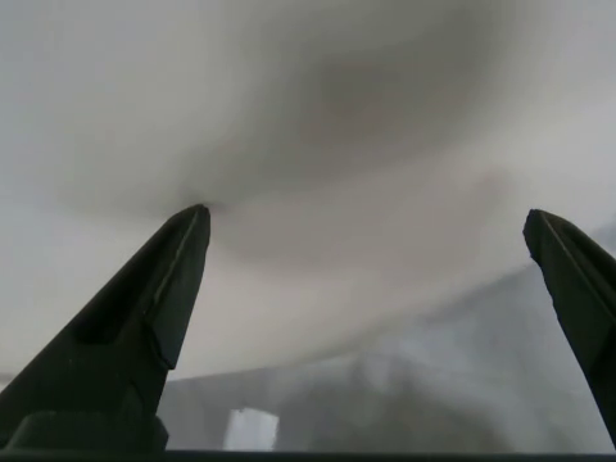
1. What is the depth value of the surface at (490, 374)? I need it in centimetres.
roughly 59.0 cm
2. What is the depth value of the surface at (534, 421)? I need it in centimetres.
roughly 55.0 cm
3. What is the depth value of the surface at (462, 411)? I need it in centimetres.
roughly 60.0 cm
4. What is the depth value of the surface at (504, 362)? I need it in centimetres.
roughly 58.3 cm
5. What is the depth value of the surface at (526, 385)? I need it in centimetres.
roughly 56.4 cm
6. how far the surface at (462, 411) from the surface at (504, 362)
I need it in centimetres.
roughly 9.6 cm
